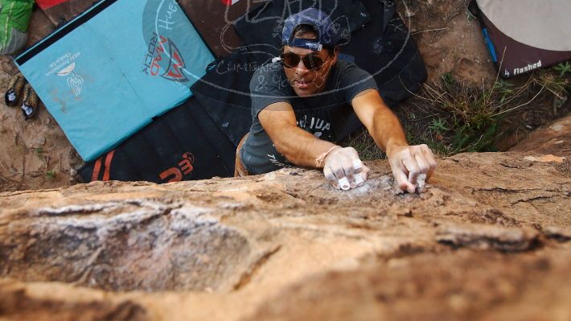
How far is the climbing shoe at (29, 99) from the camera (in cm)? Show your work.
Edge pixels: (31, 86), (26, 119)
True size across the line of sight ~ 32.6 cm
Size in the image = sqrt((31 - 26)**2 + (119 - 86)**2) = 33 px
Focal length ~ 410 px
Depth = focal length * true size / size in the image = 410 * 32.6 / 33 = 405.0 cm
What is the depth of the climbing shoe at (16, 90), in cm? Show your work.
Edge pixels: (20, 73), (8, 106)
True size across the line of sight ~ 34.2 cm
Size in the image = sqrt((20 - 8)**2 + (106 - 73)**2) = 35 px
Depth = focal length * true size / size in the image = 410 * 34.2 / 35 = 400.6 cm
